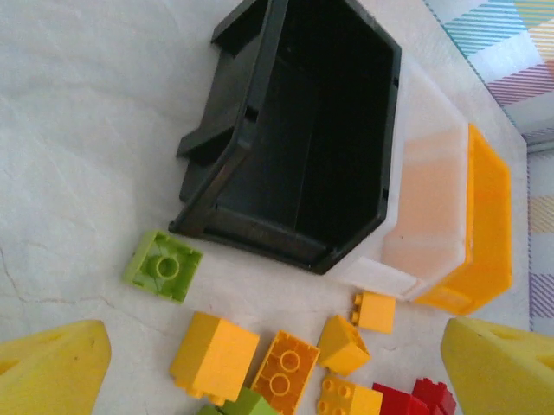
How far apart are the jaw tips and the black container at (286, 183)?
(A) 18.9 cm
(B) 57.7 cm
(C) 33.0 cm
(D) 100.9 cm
A
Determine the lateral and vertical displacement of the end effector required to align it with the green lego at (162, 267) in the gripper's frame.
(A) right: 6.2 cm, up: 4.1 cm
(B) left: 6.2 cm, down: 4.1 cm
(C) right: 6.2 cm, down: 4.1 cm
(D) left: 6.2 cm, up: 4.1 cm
B
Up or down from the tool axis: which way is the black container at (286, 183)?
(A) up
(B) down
B
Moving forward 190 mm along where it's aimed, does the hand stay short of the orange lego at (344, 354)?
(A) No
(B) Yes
A
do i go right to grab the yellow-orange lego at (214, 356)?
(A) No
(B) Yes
A
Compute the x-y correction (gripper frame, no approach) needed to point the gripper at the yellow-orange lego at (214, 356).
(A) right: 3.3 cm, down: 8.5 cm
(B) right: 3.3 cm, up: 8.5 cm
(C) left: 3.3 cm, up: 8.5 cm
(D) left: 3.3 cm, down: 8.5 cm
D
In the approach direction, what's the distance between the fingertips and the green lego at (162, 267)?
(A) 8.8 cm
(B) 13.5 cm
A
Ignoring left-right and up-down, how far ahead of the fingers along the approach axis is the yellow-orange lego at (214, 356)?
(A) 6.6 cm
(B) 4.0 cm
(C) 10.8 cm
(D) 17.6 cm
A
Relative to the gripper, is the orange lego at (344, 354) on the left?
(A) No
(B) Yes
A
